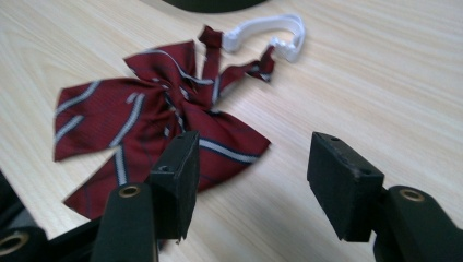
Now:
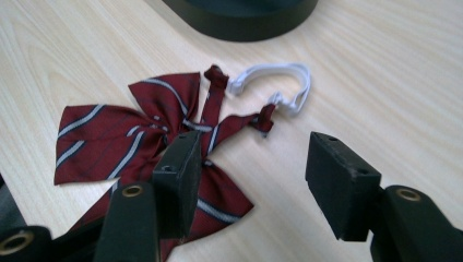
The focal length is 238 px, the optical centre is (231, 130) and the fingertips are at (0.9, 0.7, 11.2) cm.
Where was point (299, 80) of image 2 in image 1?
[292, 30]
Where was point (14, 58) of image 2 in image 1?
[8, 60]
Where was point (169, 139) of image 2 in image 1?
[171, 95]
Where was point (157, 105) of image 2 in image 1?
[154, 69]
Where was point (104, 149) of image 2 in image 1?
[104, 119]
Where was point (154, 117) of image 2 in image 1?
[153, 79]
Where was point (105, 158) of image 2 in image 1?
[106, 127]
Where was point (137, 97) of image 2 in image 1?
[133, 67]
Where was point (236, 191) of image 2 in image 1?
[249, 132]
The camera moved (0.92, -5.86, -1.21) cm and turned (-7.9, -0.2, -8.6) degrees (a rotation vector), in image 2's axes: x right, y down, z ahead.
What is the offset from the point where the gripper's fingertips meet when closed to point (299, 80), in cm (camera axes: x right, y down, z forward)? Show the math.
Match in image 1: (292, 30)
Lens distortion: small
Corrected for the turn = (292, 30) rotated by (7.9, 0.2, 8.6) degrees = (315, 0)
Shift in y = 0 - 80 = -80 px
Pixels from centre = 0 - 130 = -130 px
Depth = (focal length · move down - pixels from centre · move ahead) / shift = (238 · (-5.86) - (-130) · (-1.21)) / (-80) = (-1394.68 - 157.3) / (-80) = -1551.98 / (-80) = 19.4 cm
Right of the camera = (x - centre x) · depth / focal length = (299 - 231) · 19.4 / 238 = 5.5 cm
Down from the camera = (y - centre y) · depth / focal length = (80 - 130) · 19.4 / 238 = -4.1 cm
From the fingertips = (right, down, depth) - fingertips = (5.5, -4.1, 19.4) - (0.9, 0.7, 11.2) = (4.6, -4.8, 8.2) cm
Between the fingers? no
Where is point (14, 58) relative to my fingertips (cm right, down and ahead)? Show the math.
Match in image 1: (8, 60)
Lens distortion: small
Corrected for the turn = (8, 60) rotated by (7.9, 0.2, 8.6) degrees = (12, -12)
Shift in y = -12 - 58 = -70 px
Pixels from centre = -12 - 130 = -142 px
Depth = (focal length · move down - pixels from centre · move ahead) / shift = (238 · (-5.86) - (-142) · (-1.21)) / (-70) = (-1394.68 - 171.82) / (-70) = -1566.5 / (-70) = 22.4 cm
Right of the camera = (x - centre x) · depth / focal length = (14 - 231) · 22.4 / 238 = -20.4 cm
Down from the camera = (y - centre y) · depth / focal length = (58 - 130) · 22.4 / 238 = -6.8 cm
From the fingertips = (right, down, depth) - fingertips = (-20.4, -6.8, 22.4) - (0.9, 0.7, 11.2) = (-21.3, -7.5, 11.2) cm
Between the fingers? no
